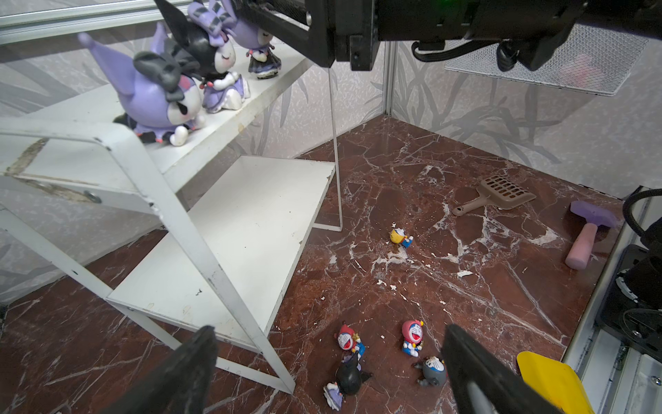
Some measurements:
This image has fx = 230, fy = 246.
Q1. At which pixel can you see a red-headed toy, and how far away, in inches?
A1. (x=347, y=340), 13.4 in

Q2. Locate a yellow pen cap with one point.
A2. I can't find the yellow pen cap in this picture.

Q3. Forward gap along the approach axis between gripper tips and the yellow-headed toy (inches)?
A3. Estimated 12.9 in.

